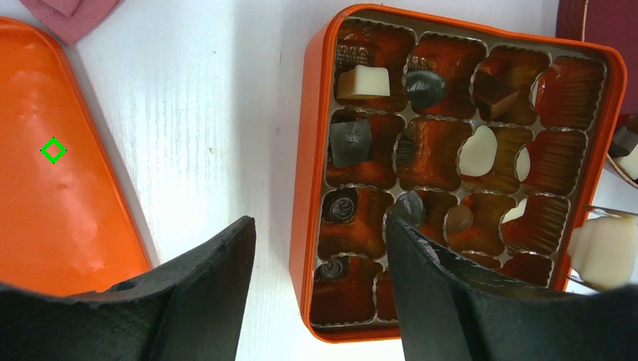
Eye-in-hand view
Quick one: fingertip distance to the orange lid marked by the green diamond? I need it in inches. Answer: 6.2
